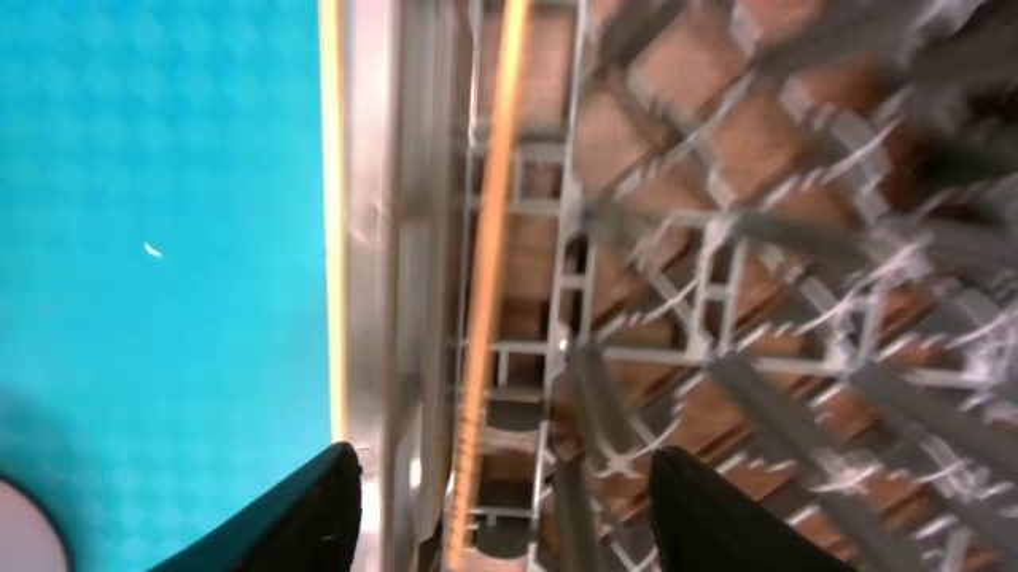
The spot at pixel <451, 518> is 0.018 m above the table.
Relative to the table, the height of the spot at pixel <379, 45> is 0.095 m.
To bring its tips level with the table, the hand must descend 0.108 m.
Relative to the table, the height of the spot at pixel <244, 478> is 0.000 m.
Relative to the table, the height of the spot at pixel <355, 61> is 0.095 m.
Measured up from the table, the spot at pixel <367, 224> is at 0.095 m.
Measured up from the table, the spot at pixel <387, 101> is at 0.095 m.
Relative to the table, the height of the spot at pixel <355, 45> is 0.095 m.
